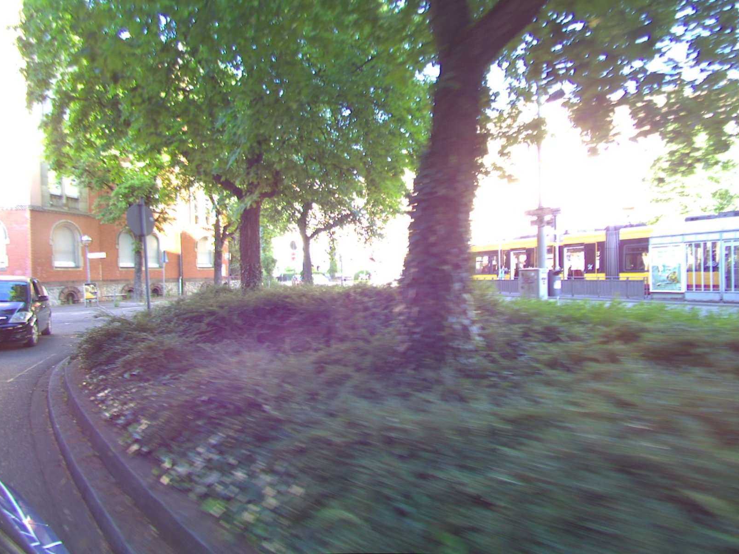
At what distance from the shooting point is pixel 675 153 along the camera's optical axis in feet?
22.8

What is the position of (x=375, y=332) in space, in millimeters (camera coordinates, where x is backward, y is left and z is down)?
(-6423, -86, 753)

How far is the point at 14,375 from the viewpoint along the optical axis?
24.7 feet

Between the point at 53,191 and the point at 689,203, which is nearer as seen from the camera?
the point at 53,191

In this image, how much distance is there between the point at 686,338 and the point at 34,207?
30034mm

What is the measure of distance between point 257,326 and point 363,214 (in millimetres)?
16347

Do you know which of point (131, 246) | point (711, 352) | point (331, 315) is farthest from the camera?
point (131, 246)

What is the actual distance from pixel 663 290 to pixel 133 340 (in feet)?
62.8

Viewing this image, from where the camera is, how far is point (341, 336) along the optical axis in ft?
19.5

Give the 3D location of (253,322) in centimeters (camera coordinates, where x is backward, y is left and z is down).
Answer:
(-744, 186, 70)

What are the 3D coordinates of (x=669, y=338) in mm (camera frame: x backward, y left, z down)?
(-3916, -2584, 518)

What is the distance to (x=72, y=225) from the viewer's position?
1081 inches

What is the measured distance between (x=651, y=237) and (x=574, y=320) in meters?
14.7

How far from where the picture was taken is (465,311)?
435cm

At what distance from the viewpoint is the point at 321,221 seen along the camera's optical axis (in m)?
22.8

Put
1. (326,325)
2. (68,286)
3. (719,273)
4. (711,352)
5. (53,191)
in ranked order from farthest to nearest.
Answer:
(68,286) → (53,191) → (719,273) → (326,325) → (711,352)

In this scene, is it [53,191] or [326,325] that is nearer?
[326,325]

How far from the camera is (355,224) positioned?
23.6 meters

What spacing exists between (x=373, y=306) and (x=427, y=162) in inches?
117

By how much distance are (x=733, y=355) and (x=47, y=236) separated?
1205 inches

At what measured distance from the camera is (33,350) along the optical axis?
1015 cm

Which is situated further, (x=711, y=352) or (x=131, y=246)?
(x=131, y=246)

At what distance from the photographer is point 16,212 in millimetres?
24933
